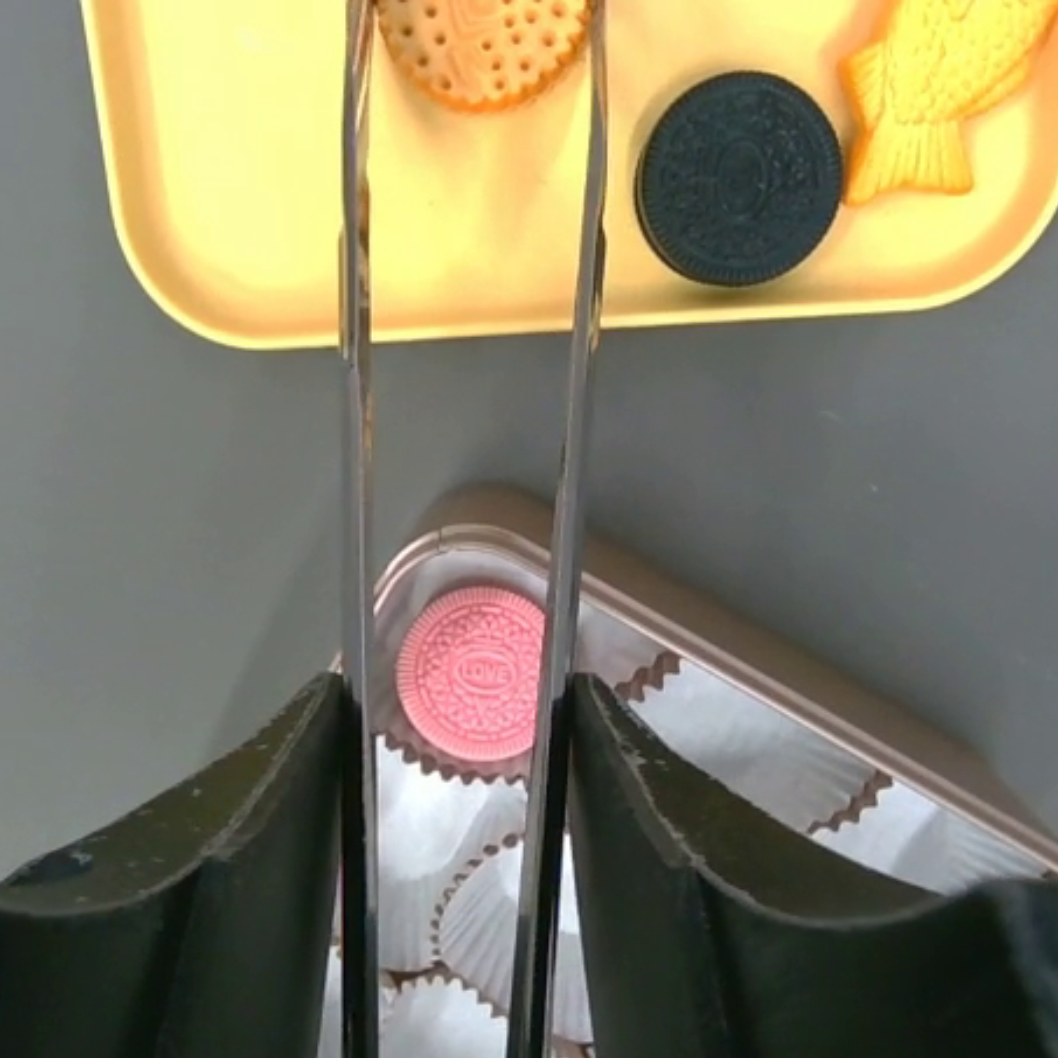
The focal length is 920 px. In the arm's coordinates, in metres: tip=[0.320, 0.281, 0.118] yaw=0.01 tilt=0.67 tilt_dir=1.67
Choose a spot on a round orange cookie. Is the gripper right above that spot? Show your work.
Round orange cookie: at (482, 45)
Going straight down, the gripper lands at: (484, 581)
Error right in the image ≈ -0.002 m
Error up in the image ≈ 0.123 m
Image right, in the arm's axes = (cos(yaw), sin(yaw)) = (cos(0.01), sin(0.01)) = (1.000, 0.010)
Image up, in the arm's axes = (-sin(yaw), cos(yaw)) = (-0.010, 1.000)
Move = error right × image right + error up × image up = -0.002 × (1.000, 0.010) + 0.123 × (-0.010, 1.000) = (-0.003, 0.123) m
New position = tip + move = (0.320, 0.281) + (-0.003, 0.123) = (0.317, 0.404) m
Length of the move = √((-0.003)² + 0.123²) = 0.123 m
Lined up (within 0.02 m)? 0.123 ≥ 0.02, so no
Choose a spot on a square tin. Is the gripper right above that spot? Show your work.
Square tin: at (855, 711)
Going straight down, the gripper lands at: (484, 581)
Error right in the image ≈ 0.091 m
Error up in the image ≈ -0.028 m
Image right, in the arm's axes = (cos(yaw), sin(yaw)) = (cos(0.01), sin(0.01)) = (1.000, 0.010)
Image up, in the arm's axes = (-sin(yaw), cos(yaw)) = (-0.010, 1.000)
Move = error right × image right + error up × image up = 0.091 × (1.000, 0.010) + (-0.028) × (-0.010, 1.000) = (0.091, -0.027) m
New position = tip + move = (0.320, 0.281) + (0.091, -0.027) = (0.411, 0.254) m
Length of the move = √(0.091² + (-0.027)²) = 0.095 m
Lined up (within 0.02 m)? 0.095 ≥ 0.02, so no
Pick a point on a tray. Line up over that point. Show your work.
Tray: at (272, 213)
Going straight down, the gripper lands at: (484, 581)
Error right in the image ≈ -0.054 m
Error up in the image ≈ 0.090 m
Image right, in the arm's axes = (cos(yaw), sin(yaw)) = (cos(0.01), sin(0.01)) = (1.000, 0.010)
Image up, in the arm's axes = (-sin(yaw), cos(yaw)) = (-0.010, 1.000)
Move = error right × image right + error up × image up = -0.054 × (1.000, 0.010) + 0.090 × (-0.010, 1.000) = (-0.055, 0.089) m
New position = tip + move = (0.320, 0.281) + (-0.055, 0.089) = (0.265, 0.370) m
Length of the move = √((-0.055)² + 0.089²) = 0.105 m
Already lined up (within 0.02 m)? 0.105 ≥ 0.02, so no
